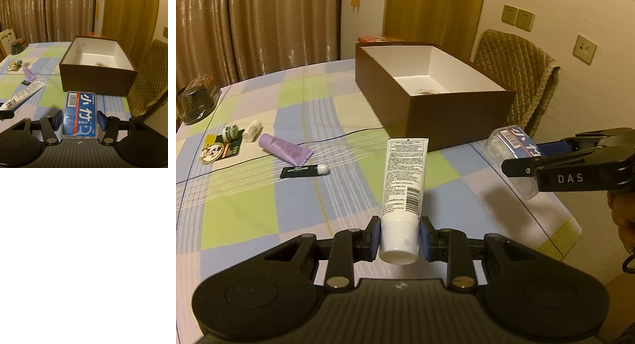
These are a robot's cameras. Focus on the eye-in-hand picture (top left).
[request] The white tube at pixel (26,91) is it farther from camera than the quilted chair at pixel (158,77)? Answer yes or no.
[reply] no
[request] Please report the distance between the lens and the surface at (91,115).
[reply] That's 4.9 inches.
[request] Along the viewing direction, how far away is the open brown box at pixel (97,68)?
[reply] That's 10.5 inches.
